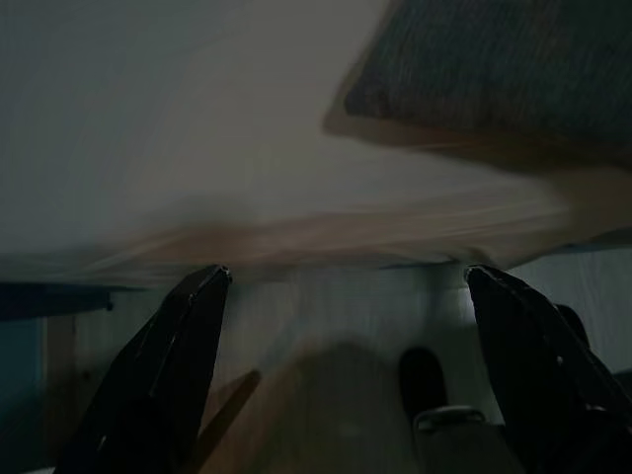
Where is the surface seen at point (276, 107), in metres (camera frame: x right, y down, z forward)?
(-0.028, -0.084, 0.263)

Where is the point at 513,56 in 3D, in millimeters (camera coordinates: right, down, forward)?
(81, -74, 166)

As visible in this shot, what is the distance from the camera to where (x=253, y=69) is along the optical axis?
0.269 metres

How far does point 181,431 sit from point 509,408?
0.225 feet

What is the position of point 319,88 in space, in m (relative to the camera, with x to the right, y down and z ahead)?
(0.000, -0.095, 0.258)

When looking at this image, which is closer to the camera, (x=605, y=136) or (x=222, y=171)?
(x=605, y=136)

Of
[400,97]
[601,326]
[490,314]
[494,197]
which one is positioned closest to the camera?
[490,314]

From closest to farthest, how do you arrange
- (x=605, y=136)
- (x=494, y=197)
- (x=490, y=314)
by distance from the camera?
(x=490, y=314) < (x=605, y=136) < (x=494, y=197)

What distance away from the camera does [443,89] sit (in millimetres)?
187

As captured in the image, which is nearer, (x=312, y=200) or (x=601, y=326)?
(x=312, y=200)

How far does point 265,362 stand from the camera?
0.854m

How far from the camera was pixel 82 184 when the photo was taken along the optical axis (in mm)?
285

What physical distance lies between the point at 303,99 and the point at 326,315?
0.643 meters

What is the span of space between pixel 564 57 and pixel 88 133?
0.295 meters

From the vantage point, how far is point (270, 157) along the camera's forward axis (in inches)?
10.35

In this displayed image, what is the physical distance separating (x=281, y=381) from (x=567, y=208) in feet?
2.311

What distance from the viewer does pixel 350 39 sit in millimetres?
259

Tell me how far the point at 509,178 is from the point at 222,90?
192mm

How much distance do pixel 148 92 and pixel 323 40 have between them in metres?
0.128

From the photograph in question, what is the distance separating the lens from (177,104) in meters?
0.277

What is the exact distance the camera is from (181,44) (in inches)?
11.14

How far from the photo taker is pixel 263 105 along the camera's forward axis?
10.43 inches

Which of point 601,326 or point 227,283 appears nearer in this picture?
point 227,283
